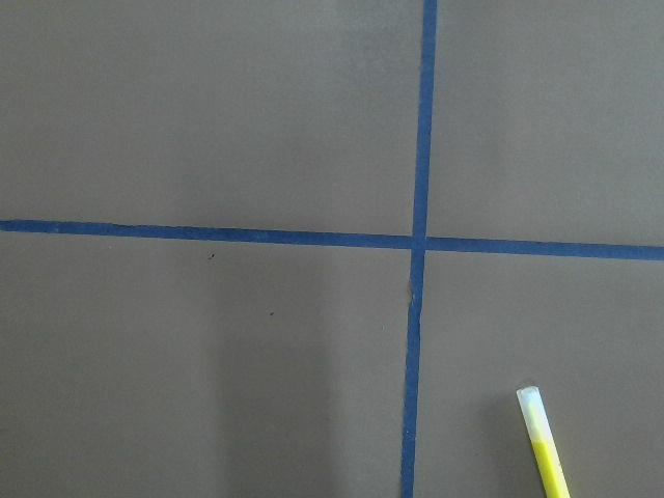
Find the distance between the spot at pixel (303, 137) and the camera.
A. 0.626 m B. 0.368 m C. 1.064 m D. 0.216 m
B
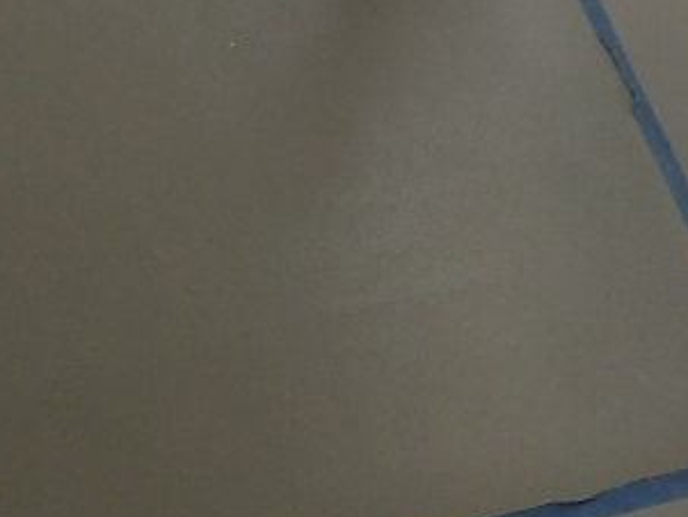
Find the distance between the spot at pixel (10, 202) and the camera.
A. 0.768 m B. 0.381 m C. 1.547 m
B
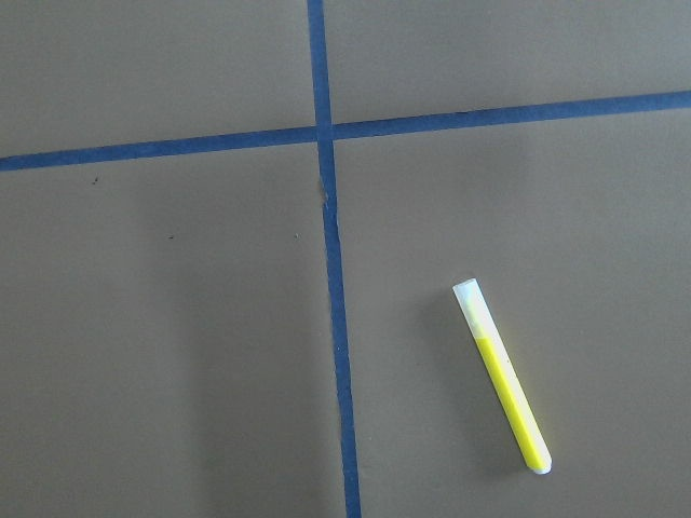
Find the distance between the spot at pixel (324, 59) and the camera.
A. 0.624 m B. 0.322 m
B
